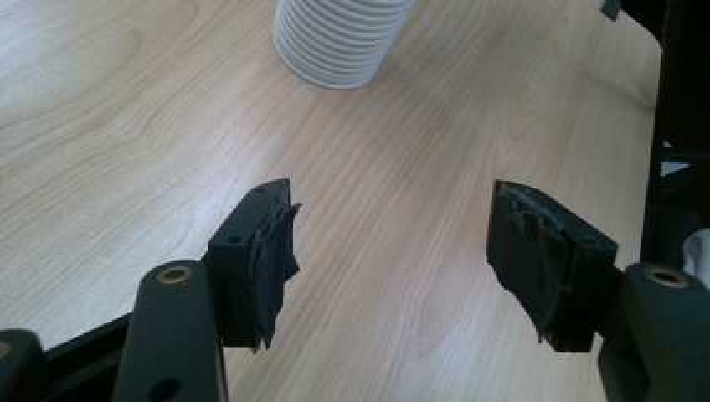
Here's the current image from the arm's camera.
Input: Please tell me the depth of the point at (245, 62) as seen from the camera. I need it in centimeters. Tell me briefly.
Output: Estimated at 21.6 centimeters.
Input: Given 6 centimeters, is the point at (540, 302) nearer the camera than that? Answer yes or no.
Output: no
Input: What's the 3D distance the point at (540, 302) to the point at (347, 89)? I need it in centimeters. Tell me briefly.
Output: roughly 18.6 centimeters
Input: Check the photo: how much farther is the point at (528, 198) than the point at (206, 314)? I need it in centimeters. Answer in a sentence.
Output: I'd say 3.0 centimeters.
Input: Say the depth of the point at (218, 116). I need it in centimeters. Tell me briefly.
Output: 19.6 centimeters or so.
